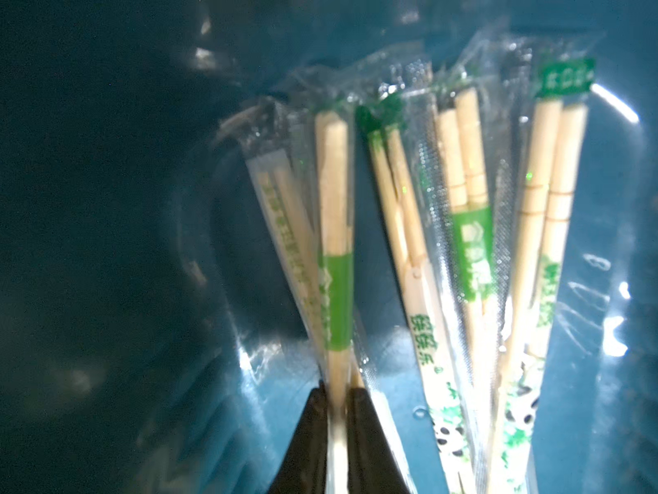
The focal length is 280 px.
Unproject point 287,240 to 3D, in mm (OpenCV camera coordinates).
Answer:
(-13, -2, 85)

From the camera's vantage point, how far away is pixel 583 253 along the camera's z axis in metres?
0.079

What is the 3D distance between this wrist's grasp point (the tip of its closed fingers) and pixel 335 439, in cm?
1.2

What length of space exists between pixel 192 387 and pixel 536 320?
10.4cm

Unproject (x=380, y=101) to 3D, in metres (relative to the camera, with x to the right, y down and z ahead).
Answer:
(0.013, -0.034, 0.069)

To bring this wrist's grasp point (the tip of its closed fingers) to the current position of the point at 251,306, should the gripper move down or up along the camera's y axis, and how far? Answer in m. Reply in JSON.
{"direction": "up", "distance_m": 0.031}

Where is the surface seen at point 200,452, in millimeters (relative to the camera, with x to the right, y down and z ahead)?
(-40, 59, 87)

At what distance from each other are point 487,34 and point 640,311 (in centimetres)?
9.1

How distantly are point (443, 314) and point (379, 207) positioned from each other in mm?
38

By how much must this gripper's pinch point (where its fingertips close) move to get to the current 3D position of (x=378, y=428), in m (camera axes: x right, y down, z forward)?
(0.009, -0.005, -0.022)

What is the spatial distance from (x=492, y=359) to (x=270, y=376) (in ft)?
0.252

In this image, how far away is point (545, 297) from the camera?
7.5 centimetres

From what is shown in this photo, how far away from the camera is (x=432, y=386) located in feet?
0.310

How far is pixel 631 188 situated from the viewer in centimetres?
7.2

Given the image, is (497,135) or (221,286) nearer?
(497,135)

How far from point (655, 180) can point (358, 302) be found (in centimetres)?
8.7

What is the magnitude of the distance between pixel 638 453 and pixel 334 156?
0.142 metres

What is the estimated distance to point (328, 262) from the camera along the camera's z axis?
81 millimetres

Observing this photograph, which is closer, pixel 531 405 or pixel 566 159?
pixel 566 159

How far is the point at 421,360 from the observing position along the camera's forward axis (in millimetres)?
92

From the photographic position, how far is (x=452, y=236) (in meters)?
0.079

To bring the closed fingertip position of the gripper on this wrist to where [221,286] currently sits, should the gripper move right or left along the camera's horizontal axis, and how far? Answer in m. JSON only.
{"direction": "left", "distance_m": 0.039}

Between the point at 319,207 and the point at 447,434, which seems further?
the point at 447,434

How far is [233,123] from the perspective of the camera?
0.076 meters

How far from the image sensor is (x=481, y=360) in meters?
0.088
